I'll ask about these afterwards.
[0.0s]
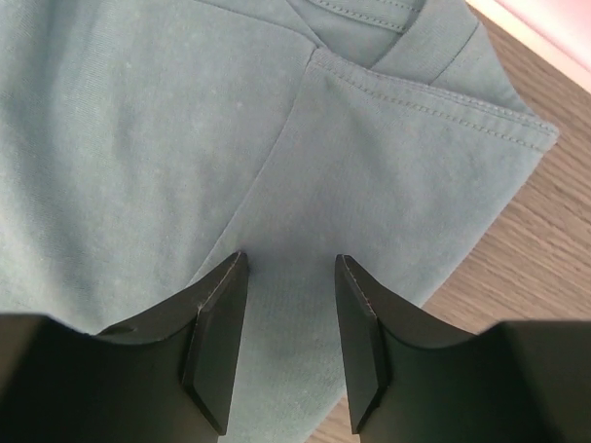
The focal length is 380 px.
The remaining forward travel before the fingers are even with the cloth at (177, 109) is 3.8 centimetres.
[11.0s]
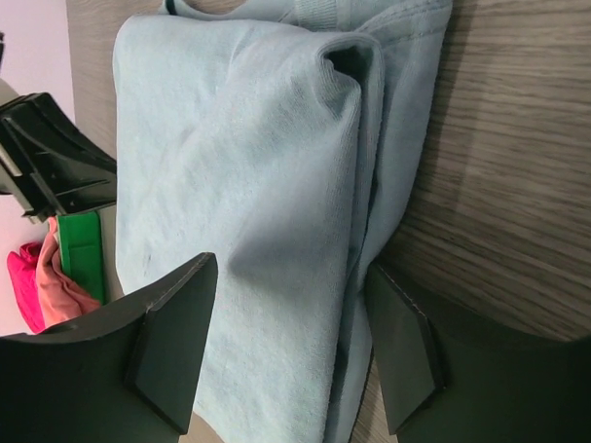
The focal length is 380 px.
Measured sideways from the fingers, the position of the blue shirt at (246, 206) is 1.9 centimetres to the left.
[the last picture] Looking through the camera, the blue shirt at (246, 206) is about 16.4 centimetres away.
